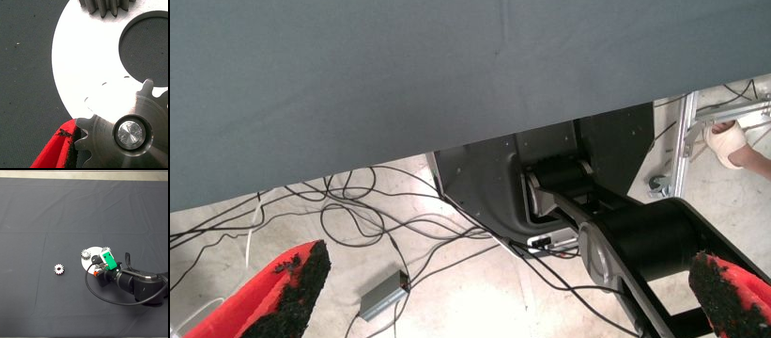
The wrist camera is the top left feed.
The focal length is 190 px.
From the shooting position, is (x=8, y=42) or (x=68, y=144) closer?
(x=68, y=144)

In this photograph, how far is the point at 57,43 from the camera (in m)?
0.126

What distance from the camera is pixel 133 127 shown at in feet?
0.248

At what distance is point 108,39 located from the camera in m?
0.119

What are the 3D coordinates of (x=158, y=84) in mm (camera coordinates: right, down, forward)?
(47, 0, 114)

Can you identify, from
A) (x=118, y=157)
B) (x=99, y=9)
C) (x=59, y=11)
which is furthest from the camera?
(x=59, y=11)

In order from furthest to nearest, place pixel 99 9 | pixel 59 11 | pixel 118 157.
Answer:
pixel 59 11
pixel 99 9
pixel 118 157

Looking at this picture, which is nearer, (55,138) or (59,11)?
(55,138)

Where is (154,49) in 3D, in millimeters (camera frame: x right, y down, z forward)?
(46, -23, 118)

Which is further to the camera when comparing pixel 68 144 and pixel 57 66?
pixel 57 66

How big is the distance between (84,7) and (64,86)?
0.054 m

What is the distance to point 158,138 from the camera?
7.2 centimetres

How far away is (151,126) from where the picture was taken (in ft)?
0.238

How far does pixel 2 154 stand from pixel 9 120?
21mm

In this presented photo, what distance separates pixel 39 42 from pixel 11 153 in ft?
0.244

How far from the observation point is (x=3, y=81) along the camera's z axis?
0.453 ft

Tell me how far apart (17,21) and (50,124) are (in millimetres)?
77

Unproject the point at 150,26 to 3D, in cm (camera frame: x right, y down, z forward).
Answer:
(4.5, -3.8, 12.0)

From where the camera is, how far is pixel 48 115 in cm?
12.7

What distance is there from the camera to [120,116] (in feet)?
0.250

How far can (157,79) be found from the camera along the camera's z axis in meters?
0.115
